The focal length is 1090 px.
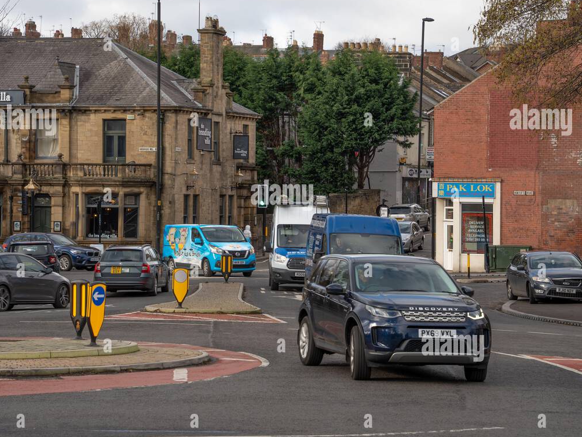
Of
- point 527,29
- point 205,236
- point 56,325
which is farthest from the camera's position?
point 205,236

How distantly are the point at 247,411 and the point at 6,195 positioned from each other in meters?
52.0

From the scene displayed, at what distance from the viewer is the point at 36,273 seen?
27927 millimetres

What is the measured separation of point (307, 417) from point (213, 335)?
990cm

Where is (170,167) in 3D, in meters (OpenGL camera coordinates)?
(-6.72, 2.86, -60.93)

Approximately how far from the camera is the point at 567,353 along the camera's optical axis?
1853cm

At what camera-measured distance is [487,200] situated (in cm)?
4955

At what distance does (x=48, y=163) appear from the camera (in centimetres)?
6068

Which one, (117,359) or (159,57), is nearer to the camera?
(117,359)

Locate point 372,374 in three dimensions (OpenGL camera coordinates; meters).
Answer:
(1.11, -2.13, -14.92)

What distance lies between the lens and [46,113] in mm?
61910

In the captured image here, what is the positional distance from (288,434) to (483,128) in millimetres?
41089

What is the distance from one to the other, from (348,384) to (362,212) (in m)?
61.5

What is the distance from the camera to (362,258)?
50.3ft

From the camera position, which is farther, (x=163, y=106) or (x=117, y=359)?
(x=163, y=106)

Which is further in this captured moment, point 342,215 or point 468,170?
point 468,170

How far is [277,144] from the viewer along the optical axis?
77.8m

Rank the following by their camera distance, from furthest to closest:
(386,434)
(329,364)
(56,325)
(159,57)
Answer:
(159,57)
(56,325)
(329,364)
(386,434)

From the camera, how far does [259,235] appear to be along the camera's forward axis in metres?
73.0

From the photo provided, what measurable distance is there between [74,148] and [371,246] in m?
36.6

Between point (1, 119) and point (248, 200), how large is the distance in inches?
681

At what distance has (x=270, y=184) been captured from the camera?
77.1 meters

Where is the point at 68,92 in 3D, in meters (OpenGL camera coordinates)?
(-12.62, 7.13, -61.80)
